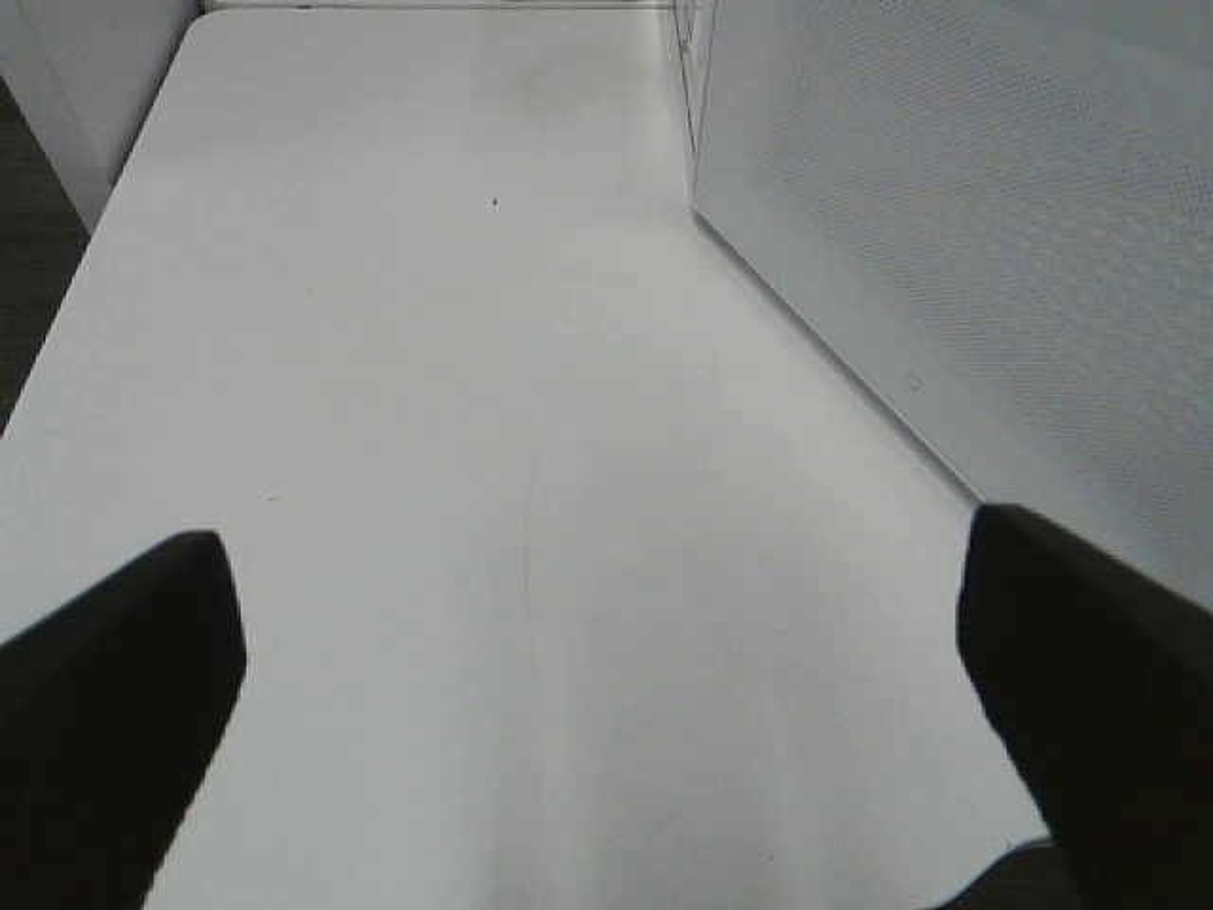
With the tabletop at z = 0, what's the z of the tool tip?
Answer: Approximately 25.3 centimetres
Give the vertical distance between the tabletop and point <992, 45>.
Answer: Approximately 19.3 centimetres
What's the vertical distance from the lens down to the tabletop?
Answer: Approximately 36.7 centimetres
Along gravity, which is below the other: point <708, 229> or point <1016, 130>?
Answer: Point <708, 229>
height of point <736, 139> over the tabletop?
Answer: Approximately 7.6 centimetres
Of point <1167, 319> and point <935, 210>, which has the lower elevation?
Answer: Point <935, 210>
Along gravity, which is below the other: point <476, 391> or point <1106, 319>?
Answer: Point <476, 391>
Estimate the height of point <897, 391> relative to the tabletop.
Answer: Approximately 2.4 centimetres
